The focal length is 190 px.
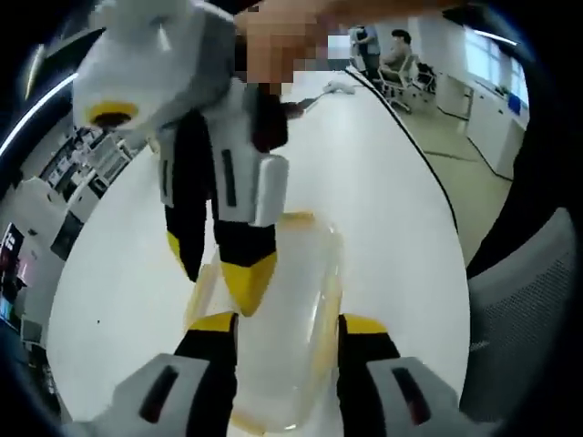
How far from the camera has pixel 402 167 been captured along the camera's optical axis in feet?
0.942

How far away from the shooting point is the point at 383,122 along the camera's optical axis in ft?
1.297

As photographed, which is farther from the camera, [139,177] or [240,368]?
[139,177]

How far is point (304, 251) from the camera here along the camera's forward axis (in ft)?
0.758

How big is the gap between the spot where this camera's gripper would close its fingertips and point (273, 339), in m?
0.085

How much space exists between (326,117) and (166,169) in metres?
0.456

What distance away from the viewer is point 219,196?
3.43 inches

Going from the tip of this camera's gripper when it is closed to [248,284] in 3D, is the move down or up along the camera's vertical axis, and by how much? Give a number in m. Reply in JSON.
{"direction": "up", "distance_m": 0.019}

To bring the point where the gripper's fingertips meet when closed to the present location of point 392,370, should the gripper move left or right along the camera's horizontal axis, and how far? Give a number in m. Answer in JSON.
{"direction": "right", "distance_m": 0.040}

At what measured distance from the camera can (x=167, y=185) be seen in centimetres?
11.3

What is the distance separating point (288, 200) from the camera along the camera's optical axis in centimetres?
28.7

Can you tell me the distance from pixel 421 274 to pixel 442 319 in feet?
0.203

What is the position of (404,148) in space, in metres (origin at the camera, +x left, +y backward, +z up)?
(-0.236, -0.318, 0.155)

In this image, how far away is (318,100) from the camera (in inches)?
21.63

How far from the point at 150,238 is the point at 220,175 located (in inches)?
13.05

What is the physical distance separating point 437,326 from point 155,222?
49.5cm

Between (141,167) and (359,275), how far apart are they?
82.6 centimetres

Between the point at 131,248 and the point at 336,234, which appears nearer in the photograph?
the point at 336,234

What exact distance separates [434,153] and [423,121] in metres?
0.884

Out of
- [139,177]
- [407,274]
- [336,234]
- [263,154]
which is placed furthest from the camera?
[139,177]

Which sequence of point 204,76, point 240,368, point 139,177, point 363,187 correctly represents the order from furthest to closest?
point 139,177 → point 363,187 → point 240,368 → point 204,76

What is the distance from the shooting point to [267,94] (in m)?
0.071

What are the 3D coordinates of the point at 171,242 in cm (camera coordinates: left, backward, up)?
(9.1, -13.0, -1.4)

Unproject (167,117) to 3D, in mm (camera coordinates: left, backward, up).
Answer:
(65, -76, 57)

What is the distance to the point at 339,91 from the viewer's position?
0.595 m

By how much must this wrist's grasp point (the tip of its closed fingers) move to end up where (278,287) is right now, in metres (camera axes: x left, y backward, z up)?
(0.010, -0.086, -0.020)

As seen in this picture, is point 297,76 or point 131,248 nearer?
point 131,248
